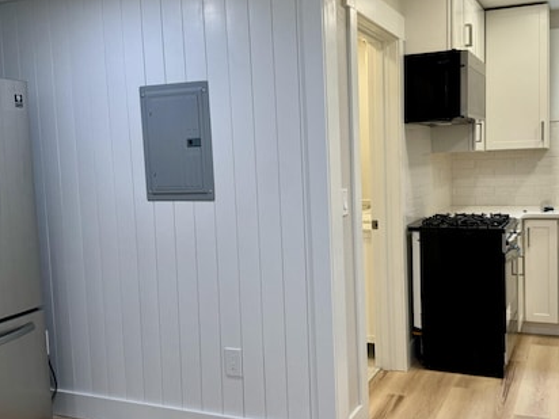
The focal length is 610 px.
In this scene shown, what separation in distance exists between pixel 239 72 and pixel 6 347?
1592mm

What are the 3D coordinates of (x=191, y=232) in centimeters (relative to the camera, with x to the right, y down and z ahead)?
(-40, 11, 281)

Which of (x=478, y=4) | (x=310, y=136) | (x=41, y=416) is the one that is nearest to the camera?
(x=310, y=136)

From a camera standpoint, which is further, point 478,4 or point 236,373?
point 478,4

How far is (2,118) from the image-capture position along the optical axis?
2.78 m

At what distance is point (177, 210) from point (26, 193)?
2.35 ft

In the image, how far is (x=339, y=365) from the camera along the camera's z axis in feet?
8.50

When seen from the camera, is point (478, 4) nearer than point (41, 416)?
No

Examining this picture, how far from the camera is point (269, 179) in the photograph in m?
2.60

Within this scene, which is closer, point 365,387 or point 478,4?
point 365,387

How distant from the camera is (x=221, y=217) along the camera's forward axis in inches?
107

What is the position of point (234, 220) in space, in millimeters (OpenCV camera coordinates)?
(-199, 48, 2703)

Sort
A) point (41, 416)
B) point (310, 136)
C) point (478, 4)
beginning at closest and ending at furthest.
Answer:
point (310, 136) < point (41, 416) < point (478, 4)

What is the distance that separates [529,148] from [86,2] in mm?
3107

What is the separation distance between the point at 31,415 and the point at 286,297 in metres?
1.34

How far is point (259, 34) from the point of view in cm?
256

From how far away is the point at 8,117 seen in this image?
2.82 metres

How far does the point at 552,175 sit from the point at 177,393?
10.5 ft

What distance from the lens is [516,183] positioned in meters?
4.58

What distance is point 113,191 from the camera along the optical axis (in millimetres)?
2998

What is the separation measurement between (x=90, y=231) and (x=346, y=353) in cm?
140

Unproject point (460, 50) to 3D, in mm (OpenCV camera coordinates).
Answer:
(1048, -918, 3436)

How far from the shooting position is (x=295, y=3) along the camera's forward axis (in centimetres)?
247
